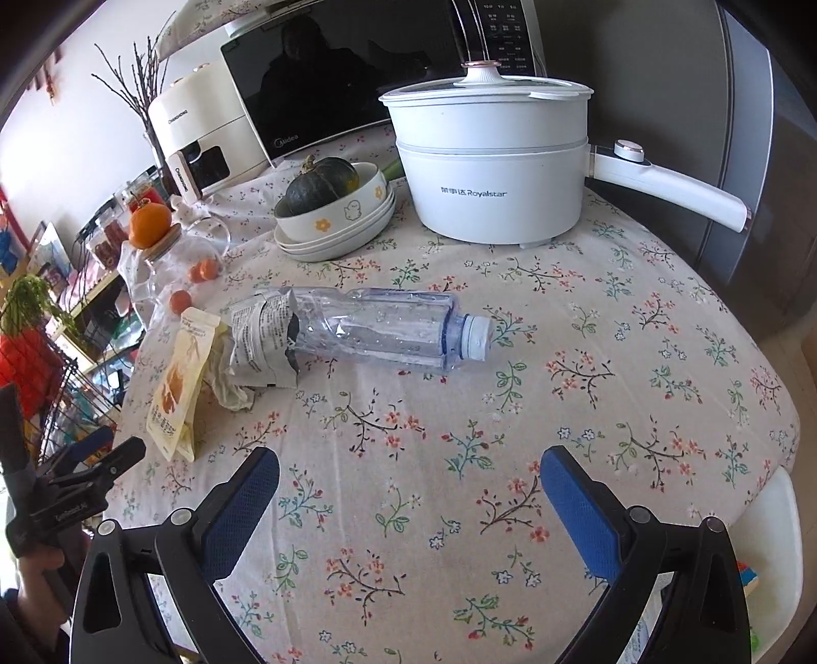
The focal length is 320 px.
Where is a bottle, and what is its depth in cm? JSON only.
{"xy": [421, 328], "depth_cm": 21.3}
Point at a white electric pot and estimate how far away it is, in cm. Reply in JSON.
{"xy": [498, 158], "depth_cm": 22.9}
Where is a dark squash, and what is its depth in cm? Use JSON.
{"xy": [325, 181], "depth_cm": 32.1}
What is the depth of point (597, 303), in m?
0.25
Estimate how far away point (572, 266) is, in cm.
28.7
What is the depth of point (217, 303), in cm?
40.1
